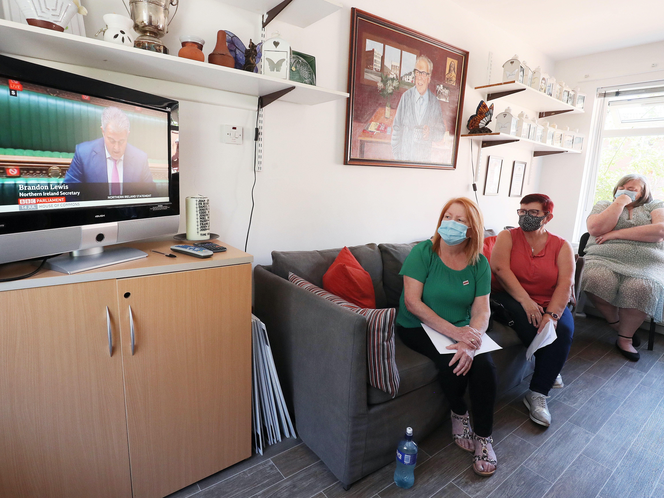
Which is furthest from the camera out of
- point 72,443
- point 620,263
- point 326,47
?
point 620,263

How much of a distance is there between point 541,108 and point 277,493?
161 inches

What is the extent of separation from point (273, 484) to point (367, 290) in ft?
3.17

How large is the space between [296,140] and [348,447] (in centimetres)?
158

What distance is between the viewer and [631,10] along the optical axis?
2820 mm

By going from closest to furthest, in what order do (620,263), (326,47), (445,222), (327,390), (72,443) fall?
(72,443) < (327,390) < (445,222) < (326,47) < (620,263)

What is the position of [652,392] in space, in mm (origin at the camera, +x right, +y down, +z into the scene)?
(2035, 910, 2336)

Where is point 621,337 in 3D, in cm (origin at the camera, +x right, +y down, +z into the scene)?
(230, 70, 292)

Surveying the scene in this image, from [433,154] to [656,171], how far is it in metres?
2.63

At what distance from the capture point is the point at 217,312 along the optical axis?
1390mm

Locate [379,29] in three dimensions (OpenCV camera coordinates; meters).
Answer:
(0.30, -1.38, 2.30)

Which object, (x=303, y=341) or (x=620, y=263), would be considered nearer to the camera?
(x=303, y=341)

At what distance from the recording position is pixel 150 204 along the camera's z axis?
142 cm

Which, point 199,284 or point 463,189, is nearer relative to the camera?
point 199,284

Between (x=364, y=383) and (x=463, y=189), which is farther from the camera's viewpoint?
(x=463, y=189)

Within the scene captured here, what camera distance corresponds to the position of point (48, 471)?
1.14 m

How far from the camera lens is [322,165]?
7.43 ft

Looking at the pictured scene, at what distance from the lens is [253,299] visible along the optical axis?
6.64 feet

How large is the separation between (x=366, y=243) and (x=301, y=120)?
0.96 metres

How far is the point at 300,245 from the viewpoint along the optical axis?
2.26 metres

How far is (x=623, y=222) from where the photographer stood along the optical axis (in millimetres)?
3068

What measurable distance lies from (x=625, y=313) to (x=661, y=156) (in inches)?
75.0

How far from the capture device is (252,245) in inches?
80.5
